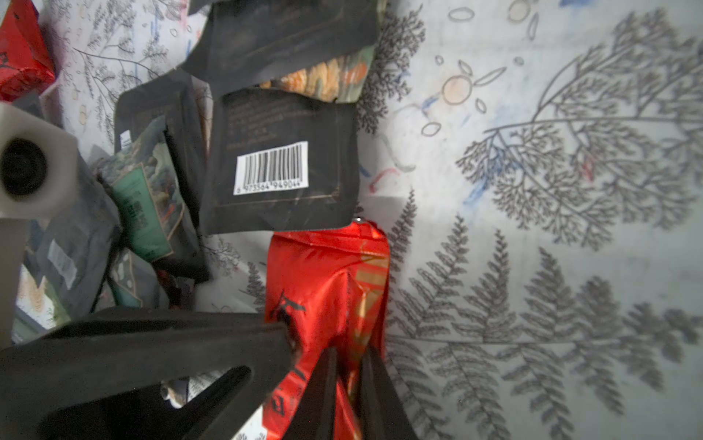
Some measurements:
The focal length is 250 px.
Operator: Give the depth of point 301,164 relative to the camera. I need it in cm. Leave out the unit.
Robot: 9.8
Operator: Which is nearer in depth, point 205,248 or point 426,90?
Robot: point 426,90
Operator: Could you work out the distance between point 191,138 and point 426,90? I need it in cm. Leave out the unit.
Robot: 12.0
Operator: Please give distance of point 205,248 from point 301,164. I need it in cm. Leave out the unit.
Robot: 8.1
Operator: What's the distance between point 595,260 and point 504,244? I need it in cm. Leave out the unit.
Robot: 2.3
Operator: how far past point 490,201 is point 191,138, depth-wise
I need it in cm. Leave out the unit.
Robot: 5.0
